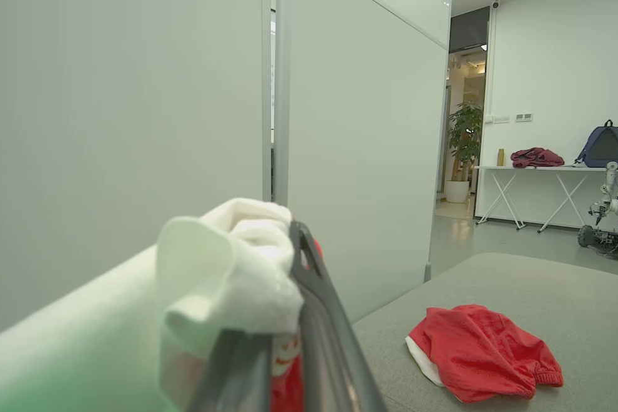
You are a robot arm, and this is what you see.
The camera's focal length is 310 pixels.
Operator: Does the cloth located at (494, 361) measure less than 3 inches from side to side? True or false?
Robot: false
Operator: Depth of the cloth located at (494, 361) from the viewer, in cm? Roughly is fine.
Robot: The depth is 43 centimeters.
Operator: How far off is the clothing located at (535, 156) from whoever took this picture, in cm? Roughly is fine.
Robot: Around 331 centimeters.
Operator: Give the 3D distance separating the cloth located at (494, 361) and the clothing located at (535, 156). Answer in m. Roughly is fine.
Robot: ~3.95 meters
